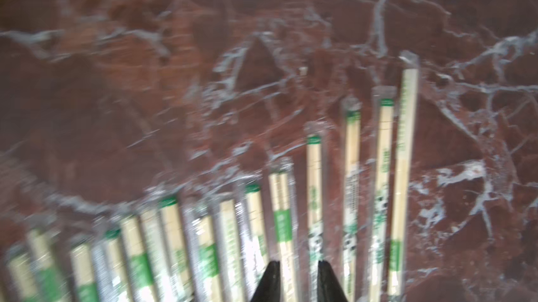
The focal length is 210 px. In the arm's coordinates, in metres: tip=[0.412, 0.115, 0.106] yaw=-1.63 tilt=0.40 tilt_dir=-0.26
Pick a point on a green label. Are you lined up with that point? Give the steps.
Green label: at (282, 215)
Where the gripper would land: (289, 201)
Gap right in the image ~ -0.007 m
Gap up in the image ~ -0.011 m
Image right, in the arm's axes = (cos(yaw), sin(yaw)) = (cos(-1.63), sin(-1.63)) = (-0.059, -0.998)
Image up, in the arm's axes = (-sin(yaw), cos(yaw)) = (0.998, -0.059)
Move = gap right * image right + gap up * image up = -0.007 * (-0.059, -0.998) + (-0.011) * (0.998, -0.059) = (-0.011, 0.008) m
Target = tip + move = (0.412, 0.115) + (-0.011, 0.008) = (0.401, 0.123) m
Length of the move = sqrt((-0.011)**2 + 0.008**2) = 0.014 m
Lined up (within 0.02 m)? 0.014 < 0.02, so yes
